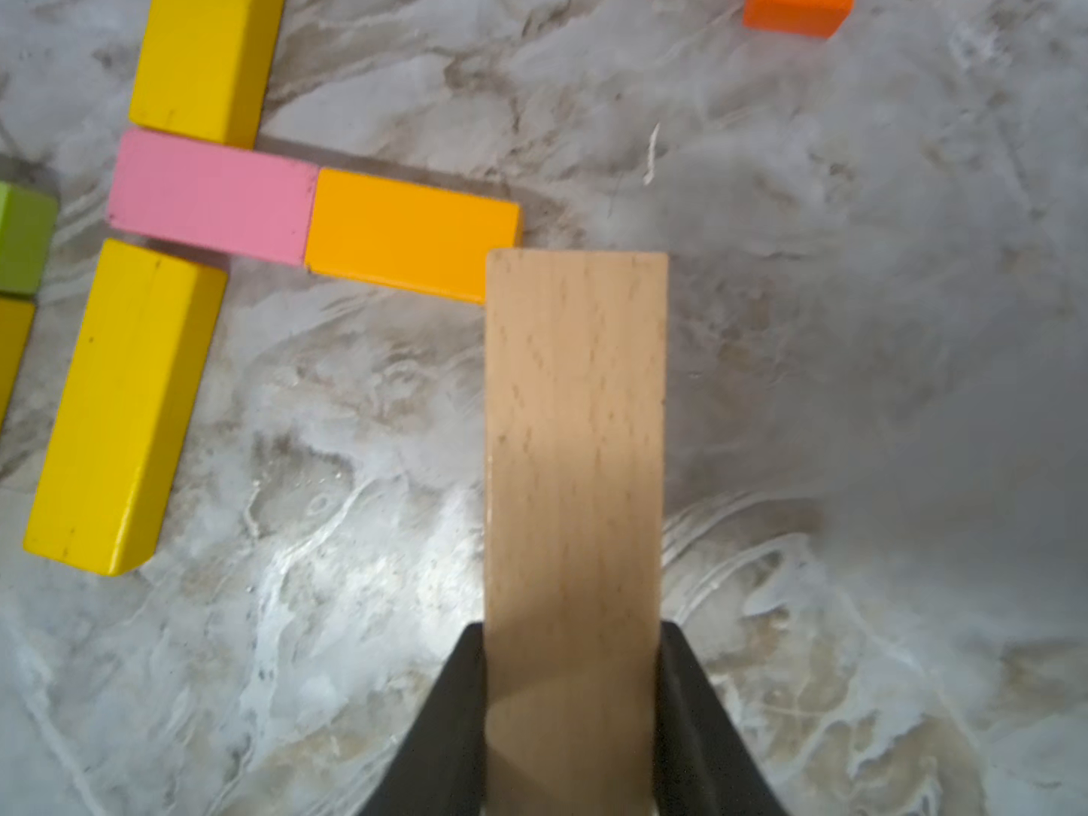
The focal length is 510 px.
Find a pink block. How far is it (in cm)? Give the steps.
Location: (194, 193)
Endpoints: (114, 177), (310, 216)
Span in pixels = sqrt((310 - 114)^2 + (216 - 177)^2) = 200 px
Physical span: about 5.9 cm
Depth = focal length * physical span / span in pixels = 510 * 5.9 / 200 = 15.0 cm
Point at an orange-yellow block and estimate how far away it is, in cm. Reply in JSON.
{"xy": [395, 234], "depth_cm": 14.8}
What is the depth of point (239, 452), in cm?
16.4
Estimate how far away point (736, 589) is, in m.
0.162
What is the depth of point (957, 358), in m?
0.162
